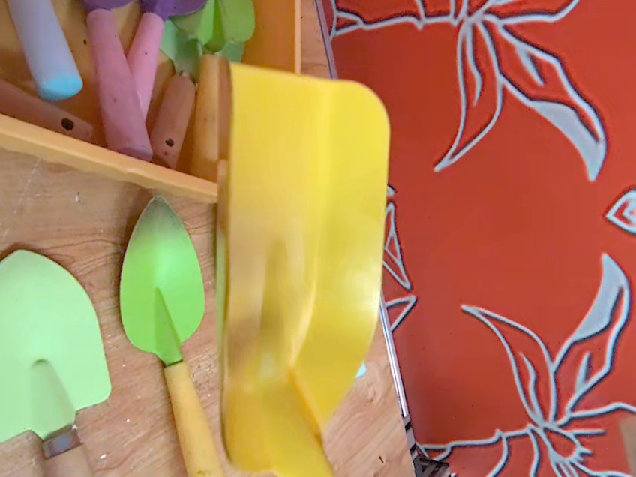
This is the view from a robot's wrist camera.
Depth ordering question: point [332, 29] in front of the storage box near [1, 124] relative to the camera? (Y/N)
N.
Give me the range from the camera to point [574, 7].
About 514 mm.
How far into the scene is point [428, 92], counting from the camera?
About 614 mm.
Based on this photo, what's the distance between the storage box near [1, 124] and point [574, 7]?
About 513 mm.
Depth of point [103, 360] from the viewer?
About 315 mm.
Find the distance between point [613, 352] and the camera.
About 551 mm.
Between point [613, 352] and point [332, 29], how far is it?
About 487 mm.
Need depth of point [460, 127] from the camera.
About 600 mm.
